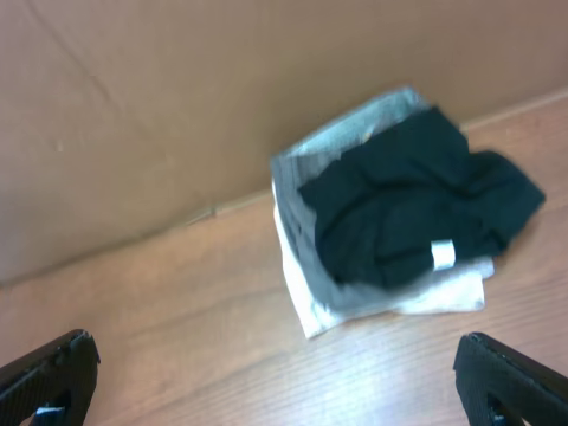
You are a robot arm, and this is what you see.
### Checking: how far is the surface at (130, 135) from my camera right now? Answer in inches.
Approximately 20.1 in.

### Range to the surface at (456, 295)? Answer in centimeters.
It's roughly 50.5 cm from the lens.

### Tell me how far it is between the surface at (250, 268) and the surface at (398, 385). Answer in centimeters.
Around 27.0 cm.

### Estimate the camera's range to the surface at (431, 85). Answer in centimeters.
57.2 cm.

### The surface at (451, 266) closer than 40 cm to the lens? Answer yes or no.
No

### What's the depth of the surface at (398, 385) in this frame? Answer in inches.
Depth: 19.2 in.

